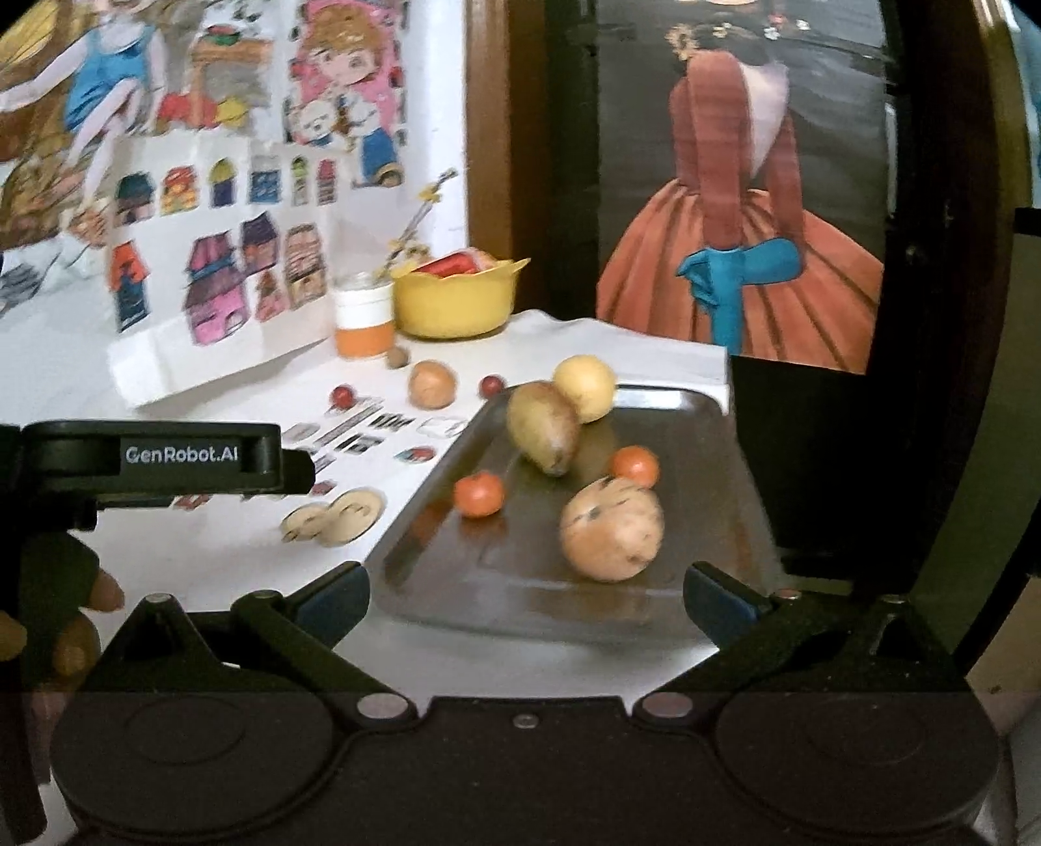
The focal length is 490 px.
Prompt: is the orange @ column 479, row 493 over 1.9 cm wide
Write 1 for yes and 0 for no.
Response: 1

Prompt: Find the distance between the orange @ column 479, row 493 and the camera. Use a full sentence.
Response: The camera is separated from the orange @ column 479, row 493 by 11.1 in.

